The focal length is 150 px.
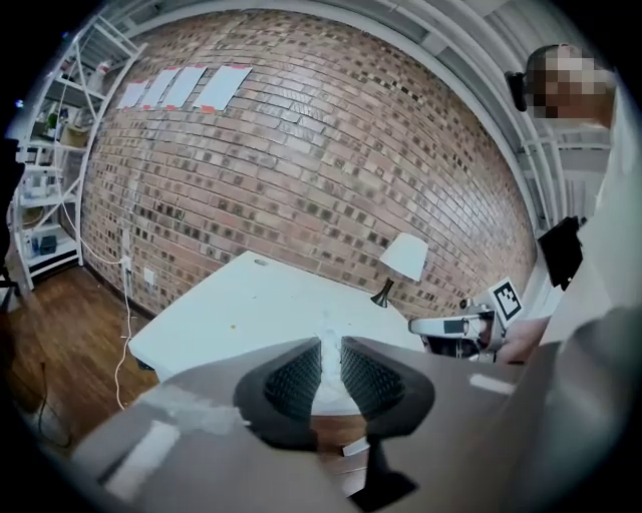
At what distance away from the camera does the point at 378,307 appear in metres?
0.685

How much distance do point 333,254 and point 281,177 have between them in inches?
17.15

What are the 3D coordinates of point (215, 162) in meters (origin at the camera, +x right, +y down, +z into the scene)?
(-0.515, -0.461, 0.534)

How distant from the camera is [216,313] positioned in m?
0.264

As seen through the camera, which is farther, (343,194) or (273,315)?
(343,194)

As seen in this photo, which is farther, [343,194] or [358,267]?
[358,267]

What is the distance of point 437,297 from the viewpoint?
0.949 meters

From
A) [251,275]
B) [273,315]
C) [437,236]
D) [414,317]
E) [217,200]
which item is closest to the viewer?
[273,315]

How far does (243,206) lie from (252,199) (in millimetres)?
53

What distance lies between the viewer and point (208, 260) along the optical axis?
652mm

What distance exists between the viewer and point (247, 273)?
1.561 ft

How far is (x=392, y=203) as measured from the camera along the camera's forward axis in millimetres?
715

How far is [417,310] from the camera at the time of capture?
94.5cm

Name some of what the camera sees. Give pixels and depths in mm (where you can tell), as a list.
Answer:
- brick wall (300, 150): 585 mm
- tissue (331, 363)

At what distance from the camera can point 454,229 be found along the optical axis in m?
0.818

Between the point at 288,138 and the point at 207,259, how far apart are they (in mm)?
697

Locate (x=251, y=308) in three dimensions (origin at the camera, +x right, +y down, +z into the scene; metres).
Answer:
(-0.179, 0.110, 0.331)

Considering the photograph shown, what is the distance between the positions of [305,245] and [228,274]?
0.374m
